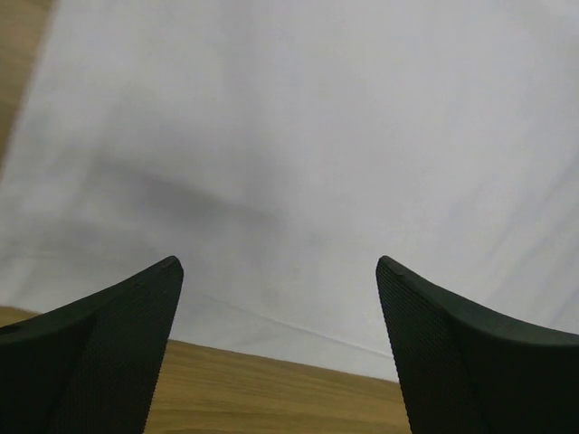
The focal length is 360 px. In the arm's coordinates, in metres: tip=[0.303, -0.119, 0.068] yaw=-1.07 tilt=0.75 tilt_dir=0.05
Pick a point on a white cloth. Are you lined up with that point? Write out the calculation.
White cloth: at (278, 144)
Where the gripper would land if lowered straight down: (243, 234)
Gap right in the image ≈ 0.022 m
Gap up in the image ≈ 0.050 m
Image right, in the arm's axes = (cos(yaw), sin(yaw)) = (cos(-1.07), sin(-1.07)) = (0.480, -0.877)
Image up, in the arm's axes = (-sin(yaw), cos(yaw)) = (0.877, 0.480)
Move = gap right × image right + gap up × image up = 0.022 × (0.480, -0.877) + 0.050 × (0.877, 0.480) = (0.054, 0.005) m
New position = tip + move = (0.303, -0.119) + (0.054, 0.005) = (0.357, -0.114) m
Length of the move = √(0.054² + 0.005²) = 0.054 m
Lined up (within 0.02 m)? 0.054 ≥ 0.02, so no
